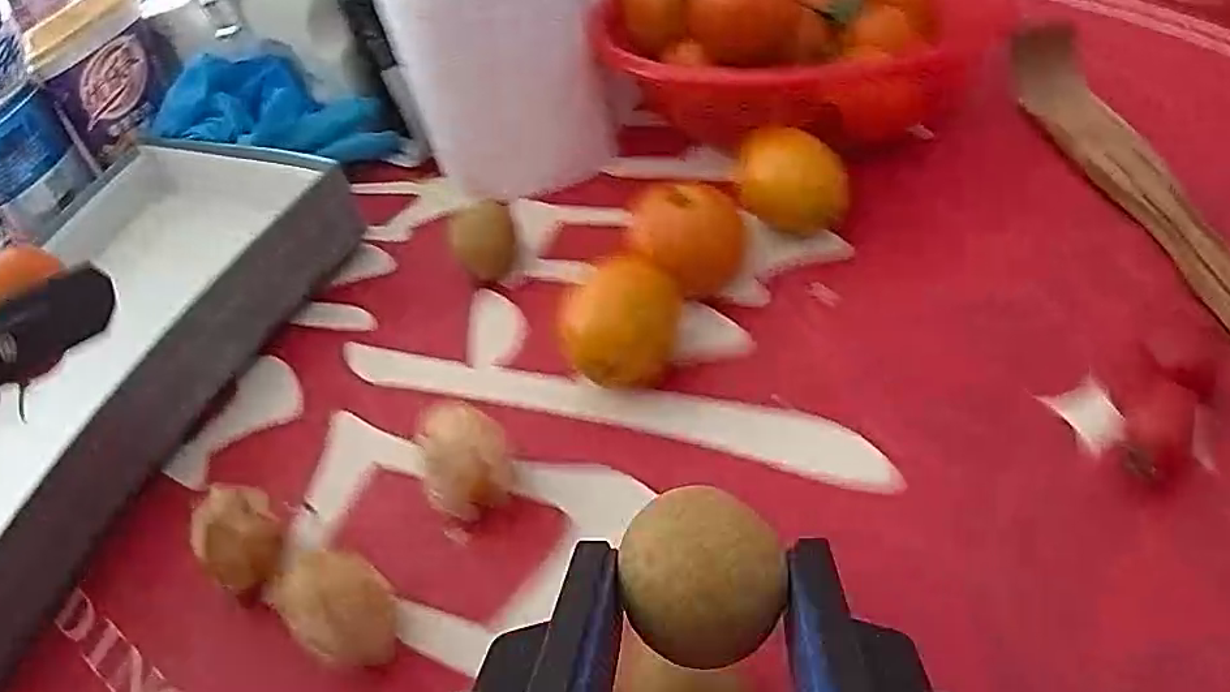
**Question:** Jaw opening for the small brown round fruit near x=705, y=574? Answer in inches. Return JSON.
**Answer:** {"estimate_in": 1.0}

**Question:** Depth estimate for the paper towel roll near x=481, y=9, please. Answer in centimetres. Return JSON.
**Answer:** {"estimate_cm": 25.7}

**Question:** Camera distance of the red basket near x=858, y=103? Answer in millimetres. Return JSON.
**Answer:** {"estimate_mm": 262}

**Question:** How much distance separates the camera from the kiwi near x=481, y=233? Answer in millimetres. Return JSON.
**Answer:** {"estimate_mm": 266}

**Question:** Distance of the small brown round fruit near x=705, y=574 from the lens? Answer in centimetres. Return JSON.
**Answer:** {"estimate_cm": 10.8}

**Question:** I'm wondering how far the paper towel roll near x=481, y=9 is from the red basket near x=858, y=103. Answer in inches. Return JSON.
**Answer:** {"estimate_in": 5.3}

